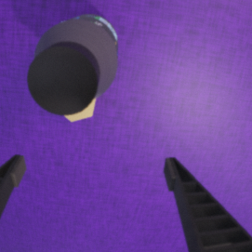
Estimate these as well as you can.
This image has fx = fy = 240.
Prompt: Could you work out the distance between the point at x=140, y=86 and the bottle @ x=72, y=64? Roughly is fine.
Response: 12 centimetres

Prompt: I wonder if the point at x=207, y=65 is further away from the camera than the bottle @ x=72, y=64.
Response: yes

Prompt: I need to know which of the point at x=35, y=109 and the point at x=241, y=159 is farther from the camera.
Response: the point at x=241, y=159

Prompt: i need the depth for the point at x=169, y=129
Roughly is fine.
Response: 23 centimetres

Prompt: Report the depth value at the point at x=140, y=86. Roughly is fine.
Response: 20 centimetres

